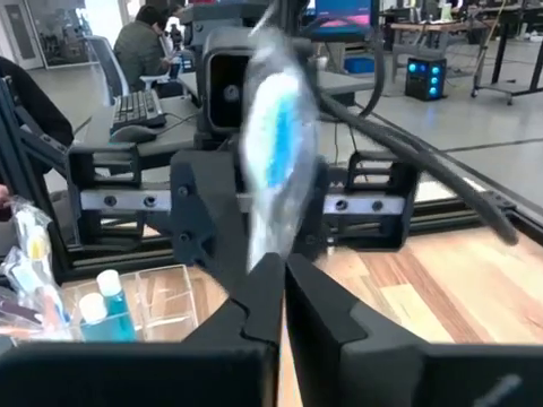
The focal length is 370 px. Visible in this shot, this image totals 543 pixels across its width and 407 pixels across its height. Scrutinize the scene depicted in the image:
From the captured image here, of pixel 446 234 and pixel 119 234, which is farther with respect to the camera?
pixel 446 234

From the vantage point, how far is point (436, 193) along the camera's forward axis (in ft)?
2.38

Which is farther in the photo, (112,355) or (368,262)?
(368,262)

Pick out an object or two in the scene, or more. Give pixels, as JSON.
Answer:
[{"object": "wrapped brush", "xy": [270, 124]}]

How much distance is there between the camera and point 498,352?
3.6cm

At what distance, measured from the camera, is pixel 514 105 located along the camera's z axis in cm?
422.6

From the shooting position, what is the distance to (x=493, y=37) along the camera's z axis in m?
4.68

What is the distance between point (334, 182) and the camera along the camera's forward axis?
0.21 metres

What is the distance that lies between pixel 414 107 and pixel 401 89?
2.554 ft

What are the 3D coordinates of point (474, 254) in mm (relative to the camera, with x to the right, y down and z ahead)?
(298, 76, 558)

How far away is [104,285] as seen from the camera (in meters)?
0.39

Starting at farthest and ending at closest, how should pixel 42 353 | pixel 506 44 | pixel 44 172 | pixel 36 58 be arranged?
pixel 506 44 > pixel 36 58 > pixel 44 172 > pixel 42 353

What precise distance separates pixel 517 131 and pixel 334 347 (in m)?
4.17

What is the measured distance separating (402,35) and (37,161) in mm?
5883

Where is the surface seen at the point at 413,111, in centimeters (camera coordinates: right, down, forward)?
(163.5, -106.8, 436.4)

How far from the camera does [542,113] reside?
3.91 meters

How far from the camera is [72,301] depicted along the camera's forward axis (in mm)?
497

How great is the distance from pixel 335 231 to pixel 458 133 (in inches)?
151.24
